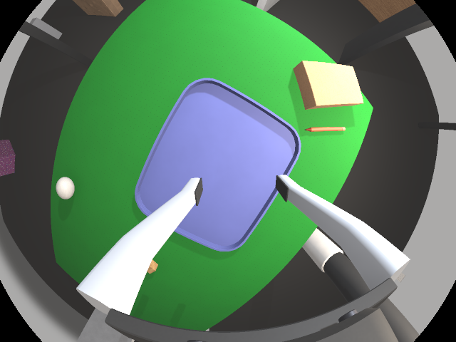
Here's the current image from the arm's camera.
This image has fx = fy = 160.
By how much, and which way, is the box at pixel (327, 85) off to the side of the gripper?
19.2 cm to the right

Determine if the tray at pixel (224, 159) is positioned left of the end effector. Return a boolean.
true

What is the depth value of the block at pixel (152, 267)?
around 30.0 cm

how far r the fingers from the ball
around 40.9 cm

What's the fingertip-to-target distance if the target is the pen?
around 27.3 cm

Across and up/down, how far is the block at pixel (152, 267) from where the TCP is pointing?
19.1 cm to the left and 26.1 cm down

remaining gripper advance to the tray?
around 15.5 cm

